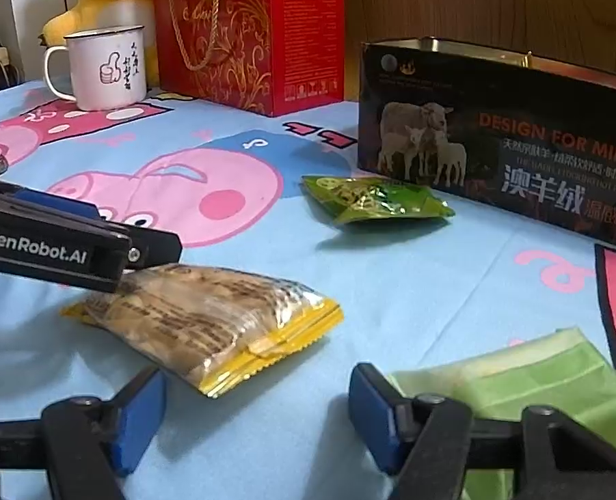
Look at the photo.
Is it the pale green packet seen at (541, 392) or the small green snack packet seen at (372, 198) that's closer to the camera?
The pale green packet
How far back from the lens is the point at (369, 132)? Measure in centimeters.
32.4 centimeters
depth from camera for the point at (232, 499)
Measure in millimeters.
131 millimeters
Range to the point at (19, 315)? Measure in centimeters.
20.1 centimeters
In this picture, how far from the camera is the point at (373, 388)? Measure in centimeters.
12.1 centimeters
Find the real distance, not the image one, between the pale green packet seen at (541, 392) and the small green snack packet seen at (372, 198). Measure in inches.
5.6 inches
